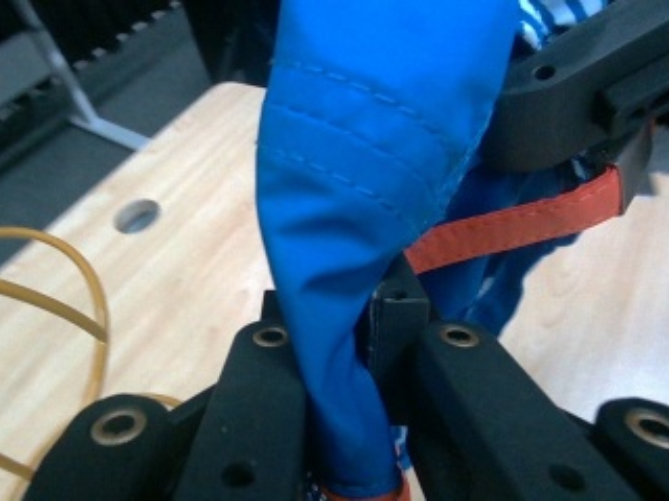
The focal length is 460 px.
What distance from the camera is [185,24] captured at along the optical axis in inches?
88.41

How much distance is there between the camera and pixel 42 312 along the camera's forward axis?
399 mm

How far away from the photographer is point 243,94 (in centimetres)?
59.5

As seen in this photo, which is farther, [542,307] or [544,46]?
[542,307]

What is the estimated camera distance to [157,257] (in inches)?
16.77

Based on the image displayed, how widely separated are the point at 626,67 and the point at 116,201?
19.86 inches

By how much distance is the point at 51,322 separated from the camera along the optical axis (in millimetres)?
390

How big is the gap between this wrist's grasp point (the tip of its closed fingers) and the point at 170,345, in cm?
29.2

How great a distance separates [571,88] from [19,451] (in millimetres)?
404

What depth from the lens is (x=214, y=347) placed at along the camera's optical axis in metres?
0.36

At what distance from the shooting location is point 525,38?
0.08 metres

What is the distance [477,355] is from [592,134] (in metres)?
0.05

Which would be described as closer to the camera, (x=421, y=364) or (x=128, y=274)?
(x=421, y=364)

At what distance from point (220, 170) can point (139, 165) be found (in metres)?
0.11

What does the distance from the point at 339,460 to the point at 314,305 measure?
25mm

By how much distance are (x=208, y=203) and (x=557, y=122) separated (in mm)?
423

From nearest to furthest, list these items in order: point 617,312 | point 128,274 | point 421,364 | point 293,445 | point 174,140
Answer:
point 293,445 < point 421,364 < point 617,312 < point 128,274 < point 174,140

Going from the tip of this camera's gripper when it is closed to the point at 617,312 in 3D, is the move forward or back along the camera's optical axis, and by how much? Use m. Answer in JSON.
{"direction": "forward", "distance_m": 0.228}

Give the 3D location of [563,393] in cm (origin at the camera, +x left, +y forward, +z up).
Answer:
(-14.9, 30.9, -9.4)

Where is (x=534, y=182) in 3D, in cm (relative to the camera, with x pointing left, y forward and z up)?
(-4.2, 10.0, 1.4)

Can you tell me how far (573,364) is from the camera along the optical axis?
32.1cm

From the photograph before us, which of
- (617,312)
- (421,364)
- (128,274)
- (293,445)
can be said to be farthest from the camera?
(128,274)

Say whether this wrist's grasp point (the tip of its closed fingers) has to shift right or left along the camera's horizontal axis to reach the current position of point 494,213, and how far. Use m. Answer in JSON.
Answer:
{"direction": "right", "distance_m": 0.034}

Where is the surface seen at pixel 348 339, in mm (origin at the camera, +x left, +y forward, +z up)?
(-2, 71, -14)

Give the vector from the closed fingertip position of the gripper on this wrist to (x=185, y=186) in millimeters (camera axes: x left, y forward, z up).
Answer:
(166, 376, 78)

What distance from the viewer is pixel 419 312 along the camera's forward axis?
7.7 centimetres

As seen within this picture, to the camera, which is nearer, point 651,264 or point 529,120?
point 529,120
